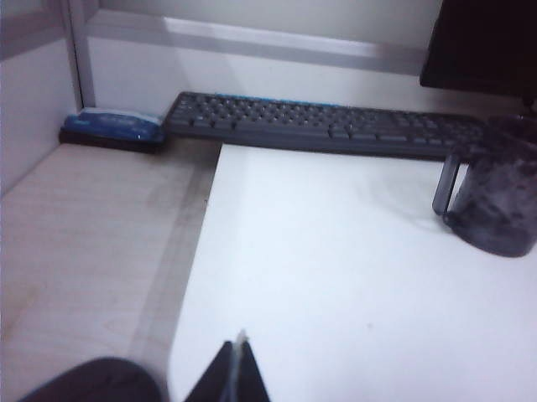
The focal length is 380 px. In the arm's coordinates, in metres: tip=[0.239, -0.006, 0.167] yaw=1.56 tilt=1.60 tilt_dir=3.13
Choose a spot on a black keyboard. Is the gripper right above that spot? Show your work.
Black keyboard: at (327, 127)
Spot straight below the gripper: below the image
Error right in the image ≈ 0.077 m
Error up in the image ≈ 0.392 m
Image right, in the arm's axes = (cos(yaw), sin(yaw)) = (cos(1.56), sin(1.56)) = (0.011, 1.000)
Image up, in the arm's axes = (-sin(yaw), cos(yaw)) = (-1.000, 0.011)
Move = error right · image right + error up · image up = 0.077 · (0.011, 1.000) + 0.392 · (-1.000, 0.011) = (-0.391, 0.081) m
Goal = tip + move = (0.239, -0.006) + (-0.391, 0.081) = (-0.152, 0.075) m
Length of the move = √((-0.391)² + 0.081²) = 0.399 m
Lined up (within 0.02 m)? 0.399 ≥ 0.02, so no
